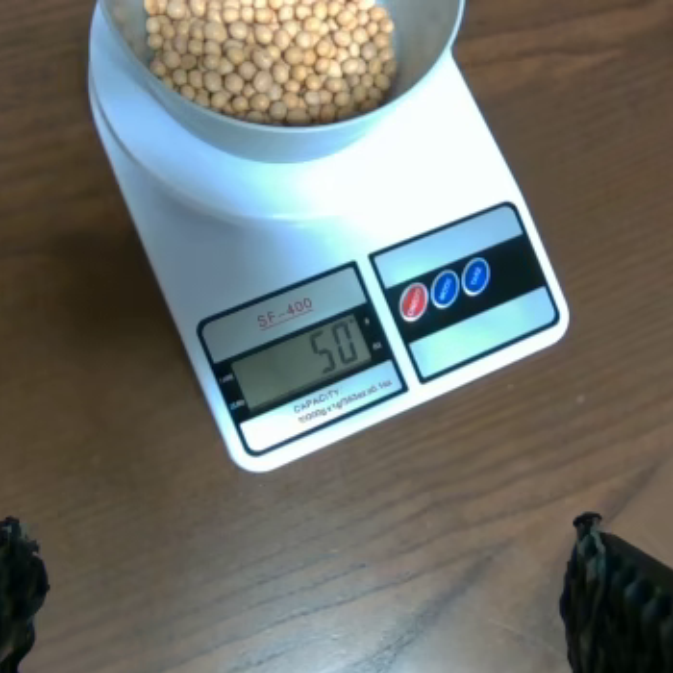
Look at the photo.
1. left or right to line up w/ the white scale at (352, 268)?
right
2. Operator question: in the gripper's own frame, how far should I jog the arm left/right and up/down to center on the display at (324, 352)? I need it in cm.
0.6 cm to the right / 3.6 cm down
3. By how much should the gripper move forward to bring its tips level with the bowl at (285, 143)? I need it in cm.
approx. 13.4 cm
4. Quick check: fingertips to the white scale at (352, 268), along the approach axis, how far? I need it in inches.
approx. 6.5 in
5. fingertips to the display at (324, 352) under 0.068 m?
no
